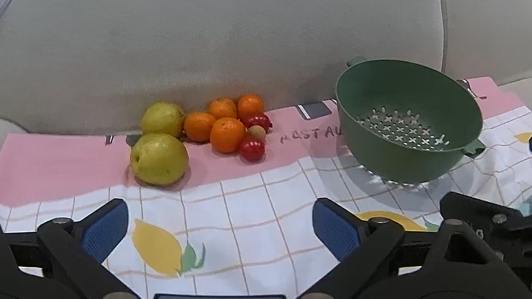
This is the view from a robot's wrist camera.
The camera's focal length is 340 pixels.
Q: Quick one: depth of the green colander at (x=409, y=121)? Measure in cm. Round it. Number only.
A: 45
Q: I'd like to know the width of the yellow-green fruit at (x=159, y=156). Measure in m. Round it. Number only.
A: 0.07
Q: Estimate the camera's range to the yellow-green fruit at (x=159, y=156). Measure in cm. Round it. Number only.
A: 38
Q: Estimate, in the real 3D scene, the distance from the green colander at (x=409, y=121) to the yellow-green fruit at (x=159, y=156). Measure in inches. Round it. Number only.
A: 14
